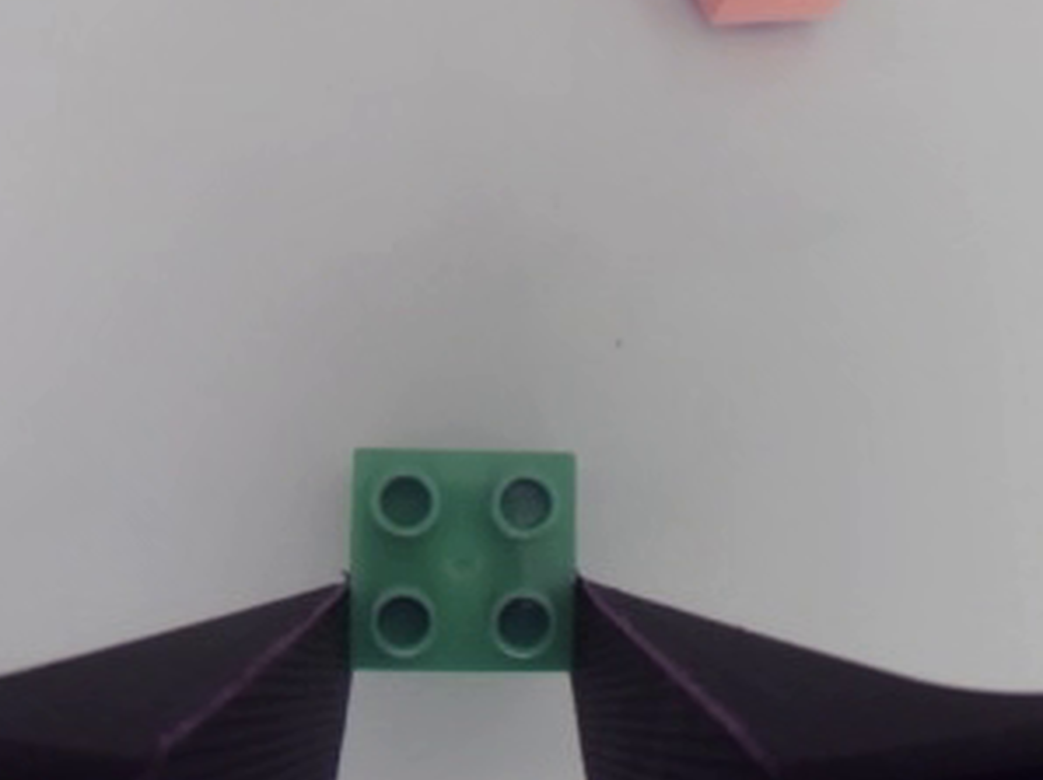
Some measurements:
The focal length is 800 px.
Question: i need the depth for the small green four-stud plastic brick located at (460, 519)
I need it in cm. Just the number.
Answer: 10.7

Question: Judging by the image, how wide do you think the small green four-stud plastic brick located at (460, 519) is (cm)? Just the number.
Answer: 3.0

